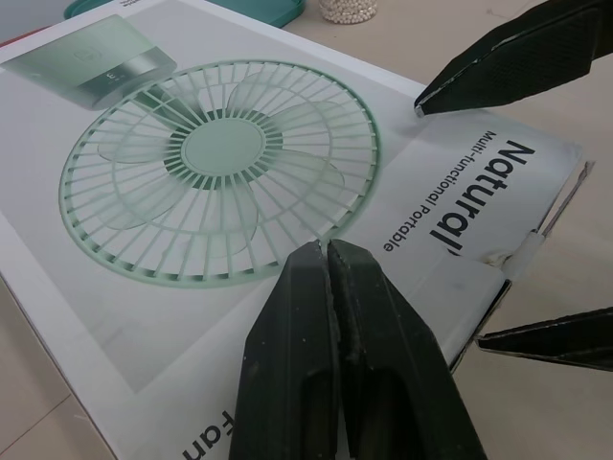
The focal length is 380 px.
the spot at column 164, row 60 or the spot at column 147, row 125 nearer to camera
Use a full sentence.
Between the spot at column 164, row 60 and the spot at column 147, row 125, the lens is nearest to the spot at column 147, row 125.
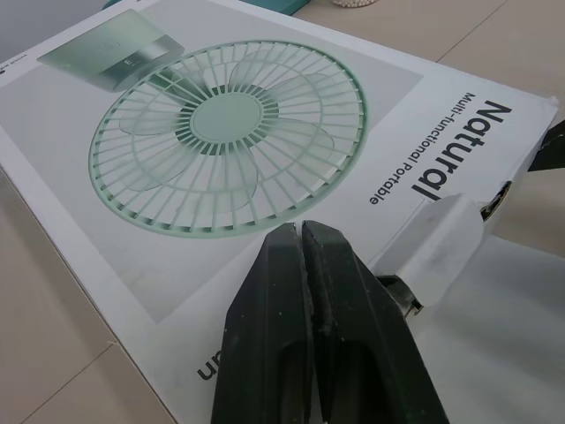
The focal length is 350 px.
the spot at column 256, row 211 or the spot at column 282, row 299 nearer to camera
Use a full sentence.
Between the spot at column 256, row 211 and the spot at column 282, row 299, the lens is nearest to the spot at column 282, row 299.
